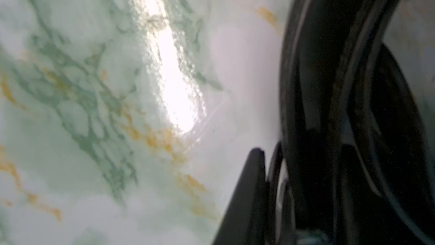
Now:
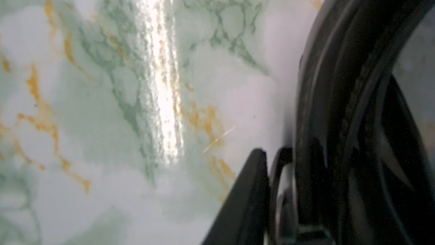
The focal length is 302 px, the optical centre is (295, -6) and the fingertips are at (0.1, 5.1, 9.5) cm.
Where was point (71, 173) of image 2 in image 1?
[39, 205]
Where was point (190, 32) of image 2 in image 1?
[131, 58]
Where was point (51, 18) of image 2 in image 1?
out of view
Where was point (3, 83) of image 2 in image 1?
out of view
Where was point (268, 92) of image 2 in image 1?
[223, 106]
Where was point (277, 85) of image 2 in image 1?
[232, 98]
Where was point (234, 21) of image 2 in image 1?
[176, 40]
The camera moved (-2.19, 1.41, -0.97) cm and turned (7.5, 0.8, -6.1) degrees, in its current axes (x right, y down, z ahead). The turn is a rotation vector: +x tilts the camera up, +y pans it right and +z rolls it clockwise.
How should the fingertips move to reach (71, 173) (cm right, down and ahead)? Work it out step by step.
Same point in image 1: (39, 205)
Lens distortion: small
Without the rotation = (39, 205) rotated by (-7.5, -0.8, 6.1) degrees = (-22, 240)
Parallax in x = -22 − 71 = -93 px
Pixels from centre = -22 − 295 = -317 px
Depth = (focal length × move right − pixels from centre × move ahead) ÷ parallax = (302 × (-2.19) − (-317) × (-0.97)) ÷ (-93) = (-661.38 − 307.49) ÷ (-93) = -968.87 ÷ (-93) = 10.4 cm
Right of the camera ≈ -7.8 cm
Down from the camera ≈ 5.8 cm
Offset = (right, down, depth) − fingertips = (-7.8, 5.8, 10.4) − (0.1, 5.1, 9.5) = (-7.9, 0.7, 0.9) cm
Between the fingers? no
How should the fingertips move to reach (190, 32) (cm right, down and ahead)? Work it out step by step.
Same point in image 1: (131, 58)
Lens distortion: small
Without the rotation = (131, 58) rotated by (-7.5, -0.8, 6.1) degrees = (112, 82)
Parallax in x = 112 − 190 = -78 px
Pixels from centre = 112 − 295 = -183 px
Depth = (focal length × move right − pixels from centre × move ahead) ÷ parallax = (302 × (-2.19) − (-183) × (-0.97)) ÷ (-78) = (-661.38 − 177.51) ÷ (-78) = -838.89 ÷ (-78) = 10.8 cm
Right of the camera = (x − centre x) × depth ÷ focal length = (190 − 295) × 10.8 ÷ 302 = -3.8 cm
Down from the camera = (y − centre y) × depth ÷ focal length = (32 − (-6)) × 10.8 ÷ 302 = 1.4 cm
Offset = (right, down, depth) − fingertips = (-3.8, 1.4, 10.8) − (0.1, 5.1, 9.5) = (-3.9, -3.7, 1.3) cm
Between the fingers? no
